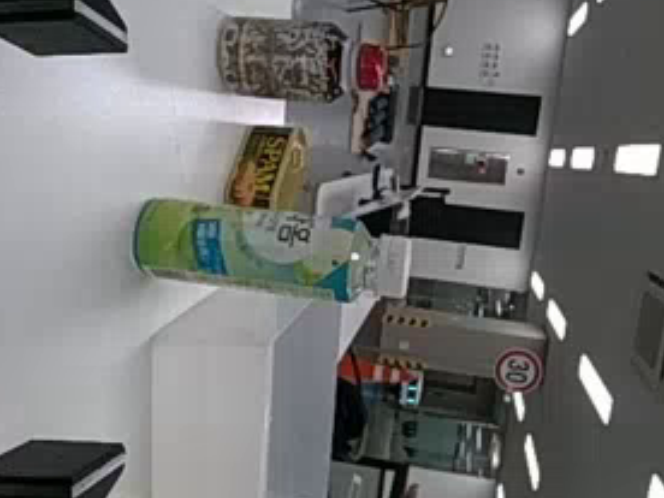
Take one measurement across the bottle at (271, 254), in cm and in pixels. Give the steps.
Real size ≈ 4.9 cm
Edges: (267, 289), (277, 213)
Apparent size = √((277 - 267)² + (289 - 213)²) = 77 px
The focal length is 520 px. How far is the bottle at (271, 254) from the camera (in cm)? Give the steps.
Distance = focal length · real size / apparent size = 520 · 4.9 / 77 = 33.1 cm
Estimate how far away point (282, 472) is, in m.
0.683
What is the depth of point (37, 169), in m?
0.257
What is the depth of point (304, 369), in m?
0.660
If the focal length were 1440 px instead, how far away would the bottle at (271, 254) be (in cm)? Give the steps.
Distance = focal length · real size / apparent size = 1440 · 4.9 / 77 = 91.6 cm
